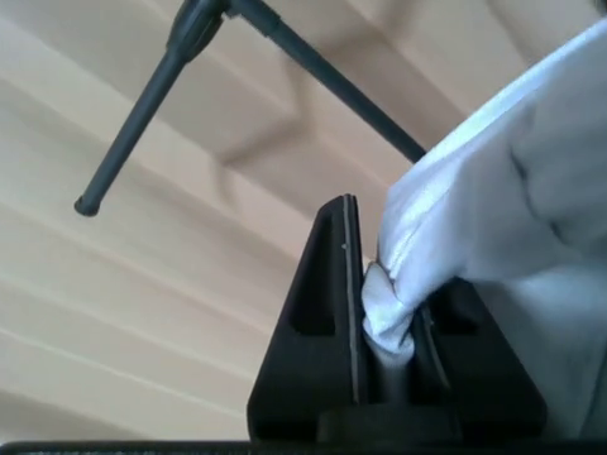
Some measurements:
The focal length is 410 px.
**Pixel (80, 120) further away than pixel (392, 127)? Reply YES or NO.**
YES.

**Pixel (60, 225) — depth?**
That's 26.6 inches.

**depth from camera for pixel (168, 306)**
Pixel (168, 306) sits about 30.7 inches away.

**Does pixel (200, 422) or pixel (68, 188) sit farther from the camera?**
Pixel (200, 422), it's more distant.

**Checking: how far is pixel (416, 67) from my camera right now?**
23.6 inches, roughly.

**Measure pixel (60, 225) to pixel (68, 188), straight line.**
Roughly 2.6 inches in a straight line.

